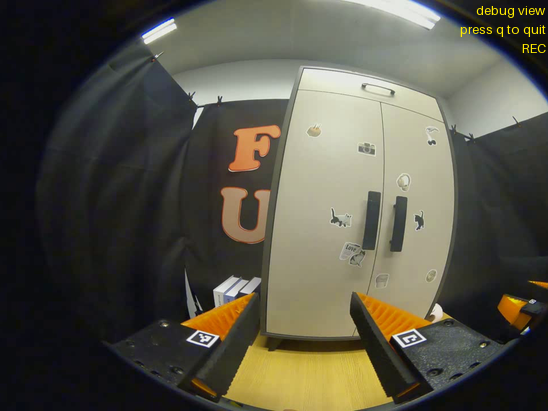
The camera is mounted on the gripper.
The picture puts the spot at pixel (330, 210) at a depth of 0.403 metres.
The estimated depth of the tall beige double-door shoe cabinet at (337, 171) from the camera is 0.407 metres.
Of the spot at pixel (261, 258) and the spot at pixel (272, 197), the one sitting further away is the spot at pixel (261, 258).
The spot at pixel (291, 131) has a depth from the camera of 0.430 metres.
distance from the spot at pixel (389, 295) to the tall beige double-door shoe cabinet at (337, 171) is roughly 0.402 metres
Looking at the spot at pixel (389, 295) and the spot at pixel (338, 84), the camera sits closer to the spot at pixel (389, 295).
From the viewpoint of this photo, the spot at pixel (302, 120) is 0.430 metres away.
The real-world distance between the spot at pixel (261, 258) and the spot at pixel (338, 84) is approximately 0.908 metres.
